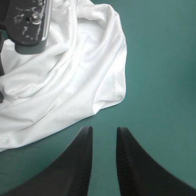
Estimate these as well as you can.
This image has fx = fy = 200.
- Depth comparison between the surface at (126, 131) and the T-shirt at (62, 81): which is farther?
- The T-shirt at (62, 81)
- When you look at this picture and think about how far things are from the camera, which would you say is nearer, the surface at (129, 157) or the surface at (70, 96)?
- The surface at (129, 157)
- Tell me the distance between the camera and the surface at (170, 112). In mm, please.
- About 378mm
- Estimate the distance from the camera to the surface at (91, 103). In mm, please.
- About 334mm
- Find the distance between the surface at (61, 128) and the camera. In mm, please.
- About 318mm
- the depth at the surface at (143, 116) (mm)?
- About 362mm
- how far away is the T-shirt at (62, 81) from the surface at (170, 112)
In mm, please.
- About 207mm
